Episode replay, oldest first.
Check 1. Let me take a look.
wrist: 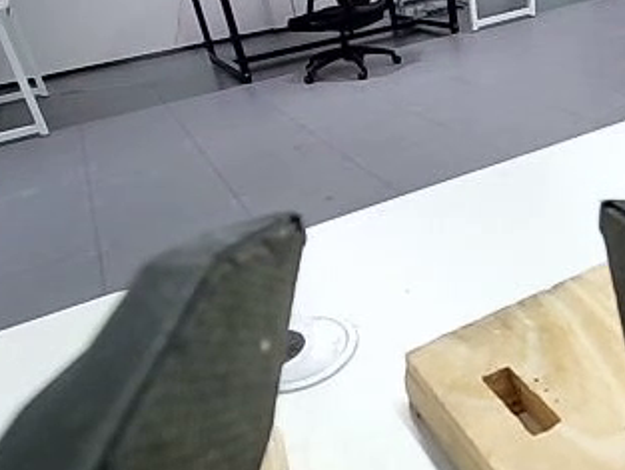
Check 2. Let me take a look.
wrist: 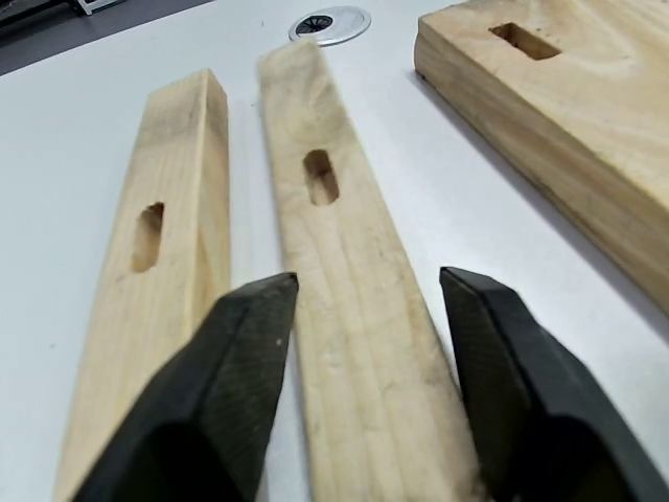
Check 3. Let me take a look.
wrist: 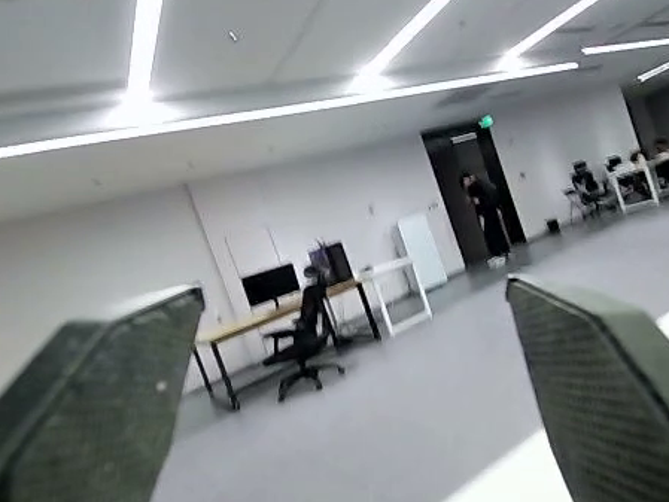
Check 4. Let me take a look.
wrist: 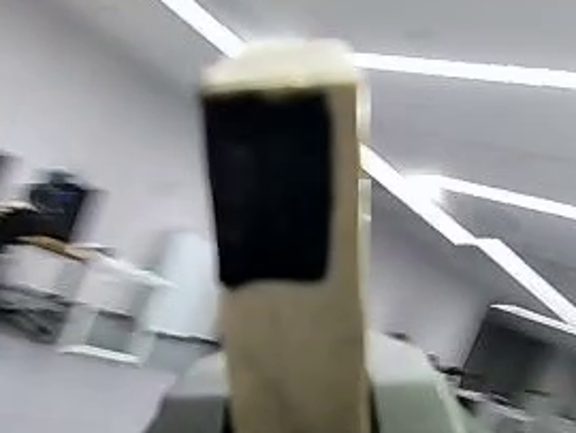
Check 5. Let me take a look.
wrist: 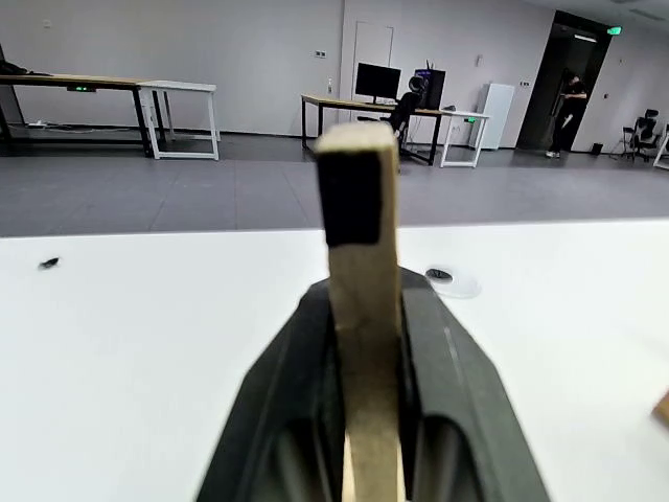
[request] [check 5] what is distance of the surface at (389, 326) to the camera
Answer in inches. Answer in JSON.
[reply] {"estimate_in": 2.5}
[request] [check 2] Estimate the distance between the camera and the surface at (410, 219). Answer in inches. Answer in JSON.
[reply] {"estimate_in": 5.5}
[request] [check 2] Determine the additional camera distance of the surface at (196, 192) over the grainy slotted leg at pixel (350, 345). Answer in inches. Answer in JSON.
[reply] {"estimate_in": 1.6}
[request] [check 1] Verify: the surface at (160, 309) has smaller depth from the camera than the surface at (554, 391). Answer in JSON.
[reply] {"estimate": true}
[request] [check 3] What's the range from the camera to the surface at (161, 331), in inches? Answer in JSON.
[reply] {"estimate_in": 3.1}
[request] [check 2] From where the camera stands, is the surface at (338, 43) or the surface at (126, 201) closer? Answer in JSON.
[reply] {"estimate": "surface at (126, 201)"}
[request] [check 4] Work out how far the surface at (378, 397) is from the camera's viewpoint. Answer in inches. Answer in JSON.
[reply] {"estimate_in": 2.8}
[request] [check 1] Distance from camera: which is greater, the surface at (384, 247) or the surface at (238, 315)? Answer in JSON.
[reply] {"estimate": "surface at (384, 247)"}
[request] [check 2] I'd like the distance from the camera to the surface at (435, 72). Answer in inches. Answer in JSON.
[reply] {"estimate_in": 7.2}
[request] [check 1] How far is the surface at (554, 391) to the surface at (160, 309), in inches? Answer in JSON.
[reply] {"estimate_in": 8.4}
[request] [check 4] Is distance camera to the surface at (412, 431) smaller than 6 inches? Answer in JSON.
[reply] {"estimate": true}
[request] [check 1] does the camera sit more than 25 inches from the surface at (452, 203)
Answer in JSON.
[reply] {"estimate": false}
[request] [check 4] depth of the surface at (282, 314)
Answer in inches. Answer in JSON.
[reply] {"estimate_in": 2.4}
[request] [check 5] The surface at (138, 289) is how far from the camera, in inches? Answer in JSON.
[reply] {"estimate_in": 11.0}
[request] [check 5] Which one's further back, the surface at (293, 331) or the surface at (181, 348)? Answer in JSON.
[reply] {"estimate": "surface at (181, 348)"}
